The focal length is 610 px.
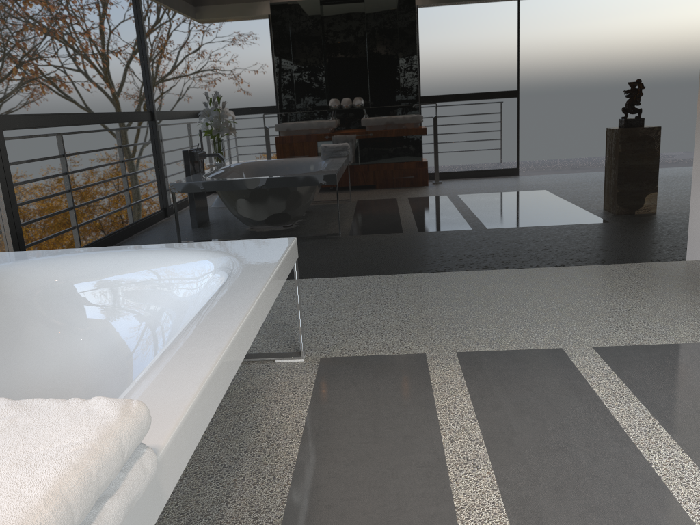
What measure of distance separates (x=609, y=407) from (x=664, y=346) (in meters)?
0.61

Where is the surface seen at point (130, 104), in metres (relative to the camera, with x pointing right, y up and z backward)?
(-1.26, 0.88, -3.49)

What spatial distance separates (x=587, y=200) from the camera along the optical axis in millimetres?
3497

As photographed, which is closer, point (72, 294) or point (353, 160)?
point (72, 294)

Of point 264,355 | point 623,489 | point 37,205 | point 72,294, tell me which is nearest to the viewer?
point 623,489

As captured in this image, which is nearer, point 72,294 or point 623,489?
point 623,489

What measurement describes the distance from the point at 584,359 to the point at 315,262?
69.9 inches

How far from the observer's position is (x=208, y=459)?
1811mm

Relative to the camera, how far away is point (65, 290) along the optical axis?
2284 millimetres

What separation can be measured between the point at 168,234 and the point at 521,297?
6.82ft

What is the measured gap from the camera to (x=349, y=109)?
3.44m

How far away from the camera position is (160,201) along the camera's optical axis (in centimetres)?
362

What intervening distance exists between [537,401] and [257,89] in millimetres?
2315

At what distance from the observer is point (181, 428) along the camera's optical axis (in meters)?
1.01

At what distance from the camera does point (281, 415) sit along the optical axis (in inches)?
80.5

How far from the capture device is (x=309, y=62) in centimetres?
339

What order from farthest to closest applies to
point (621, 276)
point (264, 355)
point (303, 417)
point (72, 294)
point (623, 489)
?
point (621, 276)
point (264, 355)
point (72, 294)
point (303, 417)
point (623, 489)

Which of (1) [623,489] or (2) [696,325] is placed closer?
(1) [623,489]

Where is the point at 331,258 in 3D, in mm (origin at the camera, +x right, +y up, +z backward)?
(-109, -14, -3652)

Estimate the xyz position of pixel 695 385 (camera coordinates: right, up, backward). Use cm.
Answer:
(118, -44, -207)

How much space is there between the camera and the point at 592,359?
2.32 meters

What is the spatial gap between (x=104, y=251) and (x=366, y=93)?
5.69 ft

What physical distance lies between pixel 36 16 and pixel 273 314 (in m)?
2.16
